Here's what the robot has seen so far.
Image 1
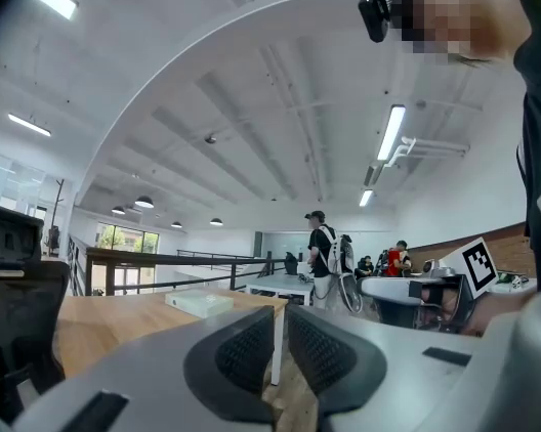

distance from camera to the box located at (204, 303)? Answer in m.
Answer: 0.73 m
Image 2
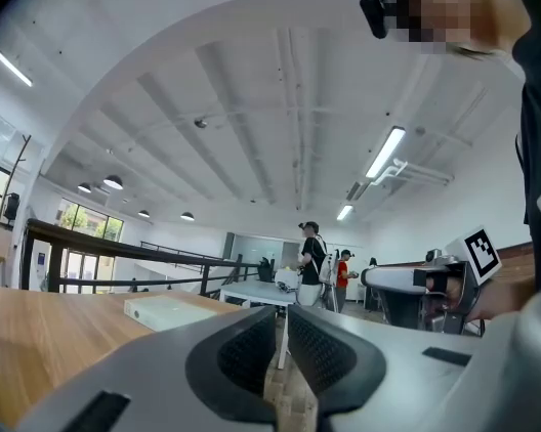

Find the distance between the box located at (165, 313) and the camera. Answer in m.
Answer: 0.49 m
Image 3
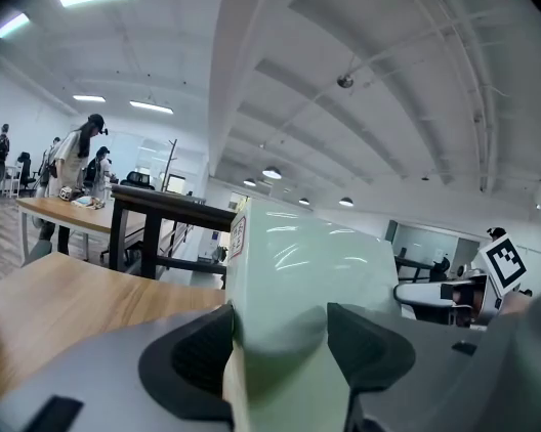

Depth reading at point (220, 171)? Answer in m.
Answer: 7.41 m
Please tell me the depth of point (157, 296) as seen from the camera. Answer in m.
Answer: 0.37 m
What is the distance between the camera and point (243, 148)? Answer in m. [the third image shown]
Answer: 6.22 m
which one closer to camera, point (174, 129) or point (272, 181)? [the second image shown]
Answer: point (174, 129)
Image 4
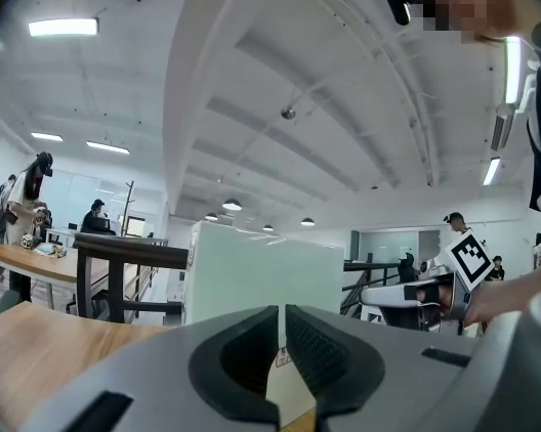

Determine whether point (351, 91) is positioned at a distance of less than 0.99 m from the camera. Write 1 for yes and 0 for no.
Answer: 0
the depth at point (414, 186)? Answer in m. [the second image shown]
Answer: 3.05 m
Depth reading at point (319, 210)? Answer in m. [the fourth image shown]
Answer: 7.05 m
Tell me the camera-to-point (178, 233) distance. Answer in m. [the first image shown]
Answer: 7.84 m
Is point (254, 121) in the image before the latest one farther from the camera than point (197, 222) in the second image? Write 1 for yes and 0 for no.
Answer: 0
